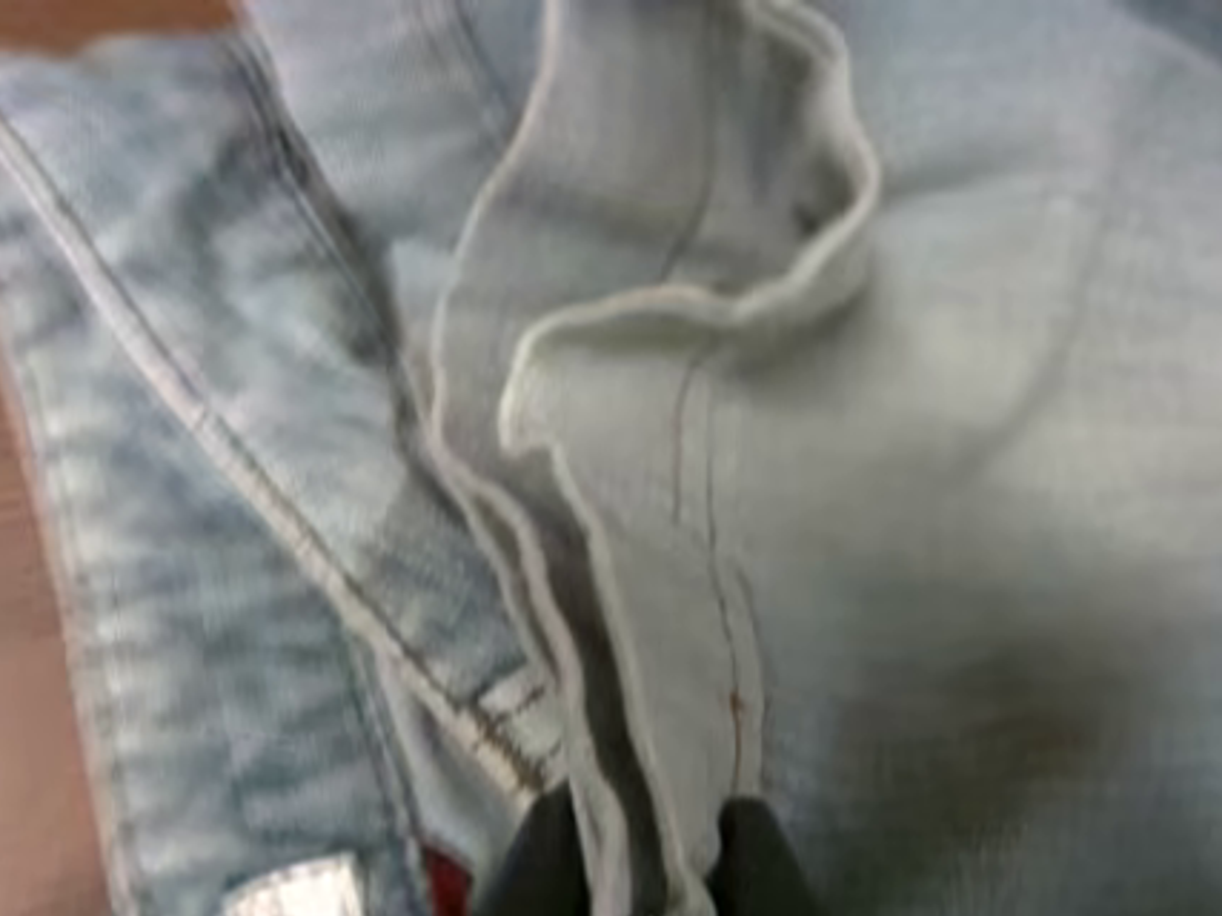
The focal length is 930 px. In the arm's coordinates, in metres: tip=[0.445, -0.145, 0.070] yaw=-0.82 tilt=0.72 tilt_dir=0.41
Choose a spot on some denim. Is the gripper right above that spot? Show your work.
Denim: at (734, 399)
Where the gripper would land: (536, 791)
Error right in the picture ≈ 0.036 m
Error up in the picture ≈ 0.077 m
Picture right, in the arm's axes = (cos(yaw), sin(yaw)) = (cos(-0.82), sin(-0.82)) = (0.682, -0.731)
Picture up, in the arm's axes = (-sin(yaw), cos(yaw)) = (0.731, 0.682)
Move = error right × picture right + error up × picture up = 0.036 × (0.682, -0.731) + 0.077 × (0.731, 0.682) = (0.081, 0.026) m
New position = tip + move = (0.445, -0.145) + (0.081, 0.026) = (0.526, -0.119) m
Distance to move = √(0.081² + 0.026²) = 0.085 m
Lined up (within 0.02 m)? 0.085 ≥ 0.02, so no
